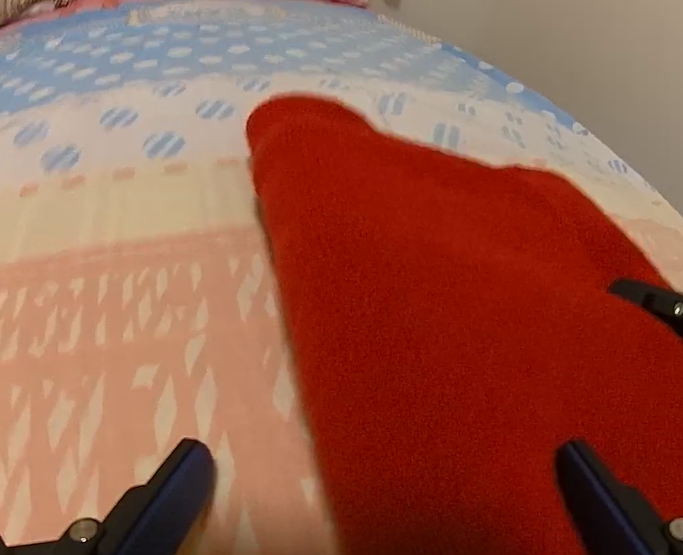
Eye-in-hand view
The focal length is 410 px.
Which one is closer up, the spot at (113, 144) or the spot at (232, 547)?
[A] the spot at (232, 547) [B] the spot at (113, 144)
A
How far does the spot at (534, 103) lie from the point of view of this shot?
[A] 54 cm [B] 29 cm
A
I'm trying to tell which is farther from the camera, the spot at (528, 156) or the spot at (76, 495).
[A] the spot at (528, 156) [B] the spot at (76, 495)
A
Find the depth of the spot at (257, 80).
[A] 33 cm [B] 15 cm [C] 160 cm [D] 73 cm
A
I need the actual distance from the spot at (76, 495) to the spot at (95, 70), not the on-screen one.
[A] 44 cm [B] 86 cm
A
